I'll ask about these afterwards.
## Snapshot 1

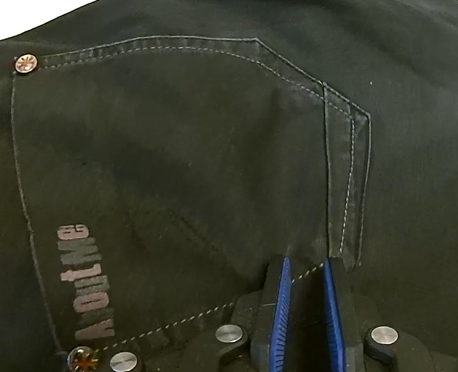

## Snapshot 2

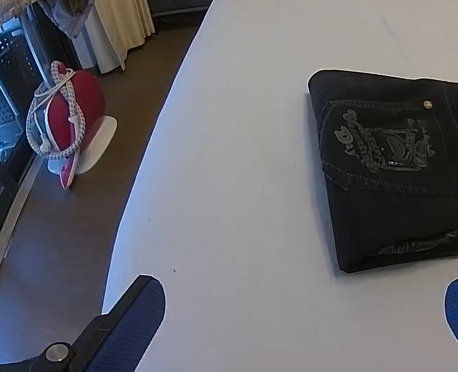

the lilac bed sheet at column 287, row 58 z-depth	0.450 meters
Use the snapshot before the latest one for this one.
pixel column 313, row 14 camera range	0.174 meters
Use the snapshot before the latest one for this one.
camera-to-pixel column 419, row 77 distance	0.170 meters
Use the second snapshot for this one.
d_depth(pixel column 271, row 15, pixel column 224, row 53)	0.077 meters
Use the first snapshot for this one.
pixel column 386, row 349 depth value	0.068 meters
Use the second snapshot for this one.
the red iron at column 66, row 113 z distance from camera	1.335 meters
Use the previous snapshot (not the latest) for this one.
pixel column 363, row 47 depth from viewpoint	0.171 meters
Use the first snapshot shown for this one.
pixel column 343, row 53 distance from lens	0.168 meters
